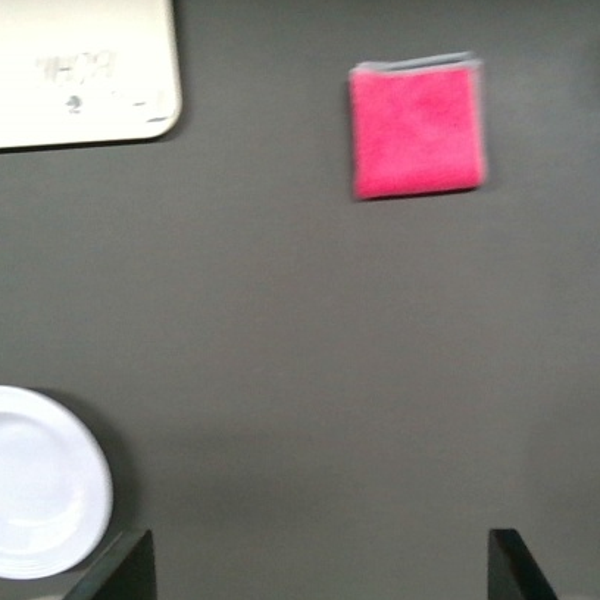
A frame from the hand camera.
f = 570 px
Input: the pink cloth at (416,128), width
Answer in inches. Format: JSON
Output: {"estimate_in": 4.7}
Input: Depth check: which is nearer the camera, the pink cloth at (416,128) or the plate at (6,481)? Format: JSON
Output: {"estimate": "pink cloth"}
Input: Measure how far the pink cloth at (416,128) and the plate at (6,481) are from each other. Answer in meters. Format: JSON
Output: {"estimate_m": 0.578}
